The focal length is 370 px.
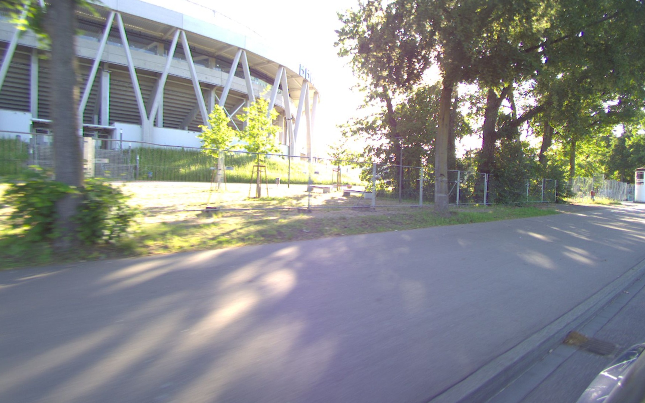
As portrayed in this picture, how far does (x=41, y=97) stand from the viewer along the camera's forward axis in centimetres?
5398

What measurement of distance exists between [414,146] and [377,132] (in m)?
2.94

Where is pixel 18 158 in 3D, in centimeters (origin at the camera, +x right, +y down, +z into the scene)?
(-2808, -383, 3350)

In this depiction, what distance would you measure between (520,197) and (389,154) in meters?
9.48

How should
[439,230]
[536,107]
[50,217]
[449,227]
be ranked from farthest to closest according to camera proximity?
1. [536,107]
2. [449,227]
3. [439,230]
4. [50,217]

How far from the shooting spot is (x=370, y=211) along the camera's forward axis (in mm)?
13752

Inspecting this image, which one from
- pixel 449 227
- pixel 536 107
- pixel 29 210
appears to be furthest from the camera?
pixel 536 107

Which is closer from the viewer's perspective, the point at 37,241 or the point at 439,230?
the point at 37,241

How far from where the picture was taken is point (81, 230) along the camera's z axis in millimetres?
5629

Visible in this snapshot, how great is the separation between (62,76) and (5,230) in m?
2.52

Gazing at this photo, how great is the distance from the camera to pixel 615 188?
165 ft

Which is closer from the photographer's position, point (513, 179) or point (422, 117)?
point (513, 179)

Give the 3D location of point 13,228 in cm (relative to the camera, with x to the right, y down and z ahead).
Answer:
(-512, 44, 607)

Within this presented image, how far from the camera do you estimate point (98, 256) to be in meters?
5.50

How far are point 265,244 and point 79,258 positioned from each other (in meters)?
3.05

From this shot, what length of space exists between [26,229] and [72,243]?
0.60 meters

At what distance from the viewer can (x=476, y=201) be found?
23574 millimetres

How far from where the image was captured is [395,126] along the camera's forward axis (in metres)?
28.7

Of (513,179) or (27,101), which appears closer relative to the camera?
(513,179)

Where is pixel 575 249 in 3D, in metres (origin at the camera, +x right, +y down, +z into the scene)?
(5.84, 1.05, 8.69)

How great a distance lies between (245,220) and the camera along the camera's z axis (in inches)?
368

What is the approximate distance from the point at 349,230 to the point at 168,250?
14.7ft

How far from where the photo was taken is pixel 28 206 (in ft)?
17.5
